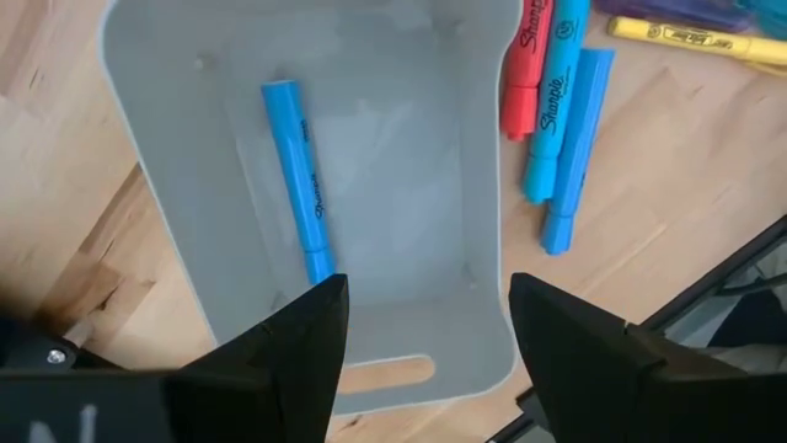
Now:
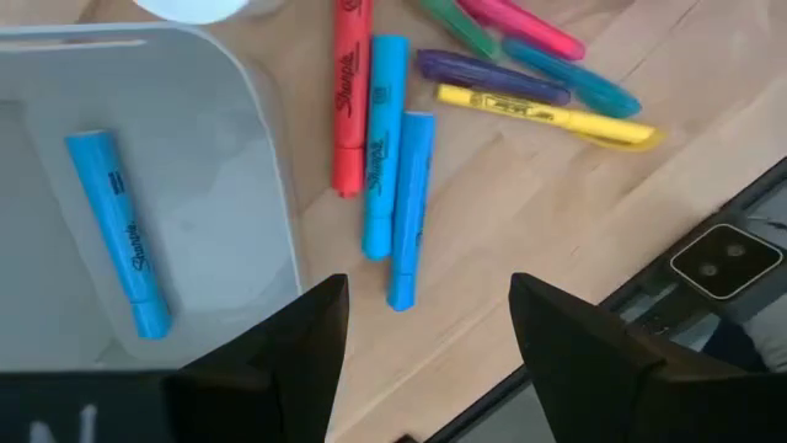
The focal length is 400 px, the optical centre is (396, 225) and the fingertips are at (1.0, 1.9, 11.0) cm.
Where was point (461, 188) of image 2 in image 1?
[621, 129]
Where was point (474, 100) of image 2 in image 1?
[652, 31]
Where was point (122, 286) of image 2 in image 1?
[299, 235]
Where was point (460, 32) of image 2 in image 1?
out of view
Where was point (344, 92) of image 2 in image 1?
[532, 28]
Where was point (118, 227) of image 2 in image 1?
[303, 174]
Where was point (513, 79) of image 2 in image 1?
[692, 6]
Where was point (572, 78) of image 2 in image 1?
[753, 2]
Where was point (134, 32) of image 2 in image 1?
out of view
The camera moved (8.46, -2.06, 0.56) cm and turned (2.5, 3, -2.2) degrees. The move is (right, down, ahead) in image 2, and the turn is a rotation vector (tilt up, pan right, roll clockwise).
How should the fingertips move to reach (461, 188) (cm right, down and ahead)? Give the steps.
Match in image 1: (621, 129)
Lens distortion: small
Corrected for the turn = (621, 129) rotated by (-2.5, -3, 2.2) degrees = (595, 158)
Shift in x = 595 − 461 = 134 px
Pixels from centre = 595 − 396 = 199 px
Depth = (focal length × move right − pixels from centre × move ahead) / shift = (400 × 8.46 − 199 × 0.56) / 134 = (3384 − 111.44) / 134 = 3272.56 / 134 = 24.4 cm
Right of the camera = (x − centre x) × depth / focal length = (461 − 396) × 24.4 / 400 = 4.0 cm
Down from the camera = (y − centre y) × depth / focal length = (188 − 225) × 24.4 / 400 = -2.3 cm
Offset = (right, down, depth) − fingertips = (4.0, -2.3, 24.4) − (1.0, 1.9, 11.0) = (3.0, -4.2, 13.4) cm
Would the fingertips close on that exact spot? no
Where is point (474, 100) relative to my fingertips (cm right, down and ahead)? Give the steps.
Match in image 1: (652, 31)
Lens distortion: small
Corrected for the turn = (652, 31) rotated by (-2.5, -3, 2.2) degrees = (625, 67)
Shift in x = 625 − 474 = 151 px
Pixels from centre = 625 − 396 = 229 px
Depth = (focal length × move right − pixels from centre × move ahead) / shift = (400 × 8.46 − 229 × 0.56) / 151 = (3384 − 128.24) / 151 = 3255.76 / 151 = 21.6 cm
Right of the camera = (x − centre x) × depth / focal length = (474 − 396) × 21.6 / 400 = 4.2 cm
Down from the camera = (y − centre y) × depth / focal length = (100 − 225) × 21.6 / 400 = -6.8 cm
Offset = (right, down, depth) − fingertips = (4.2, -6.8, 21.6) − (1.0, 1.9, 11.0) = (3.2, -8.7, 10.6) cm
Would the fingertips close on that exact spot? no
